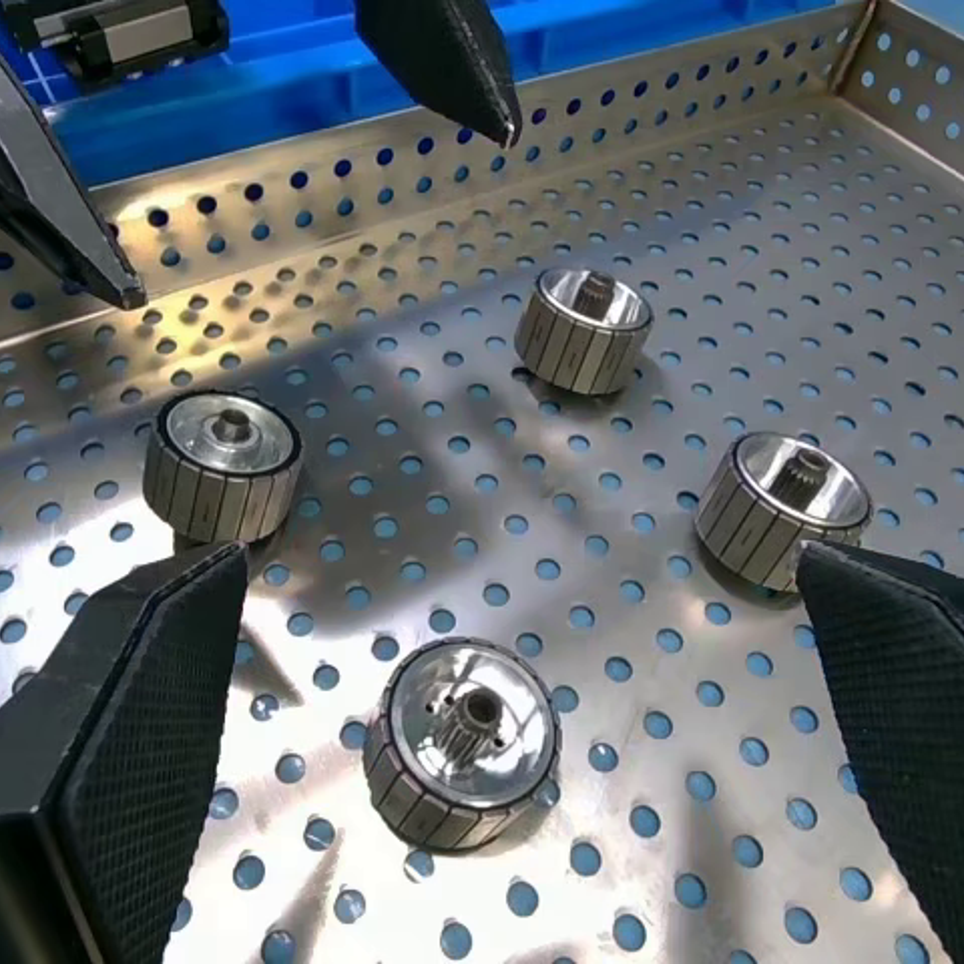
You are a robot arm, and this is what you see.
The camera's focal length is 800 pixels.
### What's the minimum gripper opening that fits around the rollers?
Roughly 33 millimetres.

